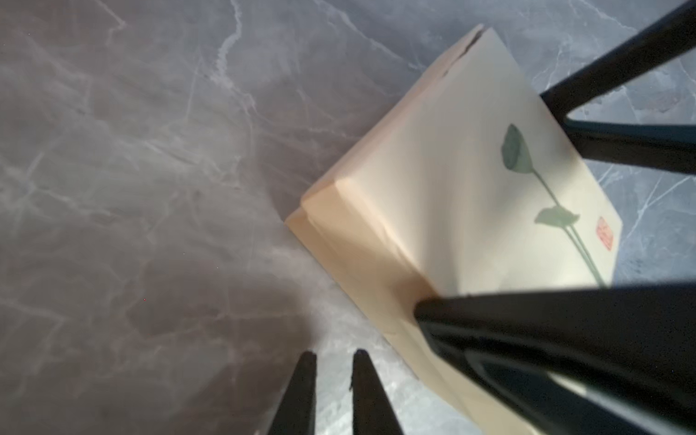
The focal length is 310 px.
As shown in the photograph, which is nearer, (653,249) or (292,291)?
(292,291)

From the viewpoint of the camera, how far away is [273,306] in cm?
11.0

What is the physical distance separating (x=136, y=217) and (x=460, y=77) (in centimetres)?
10.6

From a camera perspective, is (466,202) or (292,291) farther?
(292,291)

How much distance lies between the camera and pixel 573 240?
10.3 cm

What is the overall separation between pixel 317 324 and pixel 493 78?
9.9 cm

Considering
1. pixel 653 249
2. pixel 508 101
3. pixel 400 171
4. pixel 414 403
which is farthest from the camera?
pixel 653 249

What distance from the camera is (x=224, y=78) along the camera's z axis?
0.354 feet

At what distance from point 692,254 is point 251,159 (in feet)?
1.03

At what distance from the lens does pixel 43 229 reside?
0.08 m

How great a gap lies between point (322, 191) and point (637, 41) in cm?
10.7

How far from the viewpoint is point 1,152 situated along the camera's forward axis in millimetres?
81

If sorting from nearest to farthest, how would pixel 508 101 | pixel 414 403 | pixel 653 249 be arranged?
pixel 508 101
pixel 414 403
pixel 653 249

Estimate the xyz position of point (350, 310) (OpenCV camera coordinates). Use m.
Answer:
(0.000, 0.033, 0.121)

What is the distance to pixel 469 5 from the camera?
16.6cm

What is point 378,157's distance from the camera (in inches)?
2.71

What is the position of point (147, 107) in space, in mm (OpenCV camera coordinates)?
(-66, -34, 97)

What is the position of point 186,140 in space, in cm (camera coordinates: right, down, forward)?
(-5.5, -2.5, 10.1)

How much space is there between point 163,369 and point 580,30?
0.29m

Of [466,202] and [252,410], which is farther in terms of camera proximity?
[252,410]

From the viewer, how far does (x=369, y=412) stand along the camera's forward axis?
0.07m

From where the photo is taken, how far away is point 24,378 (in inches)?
3.20

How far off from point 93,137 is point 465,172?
110mm
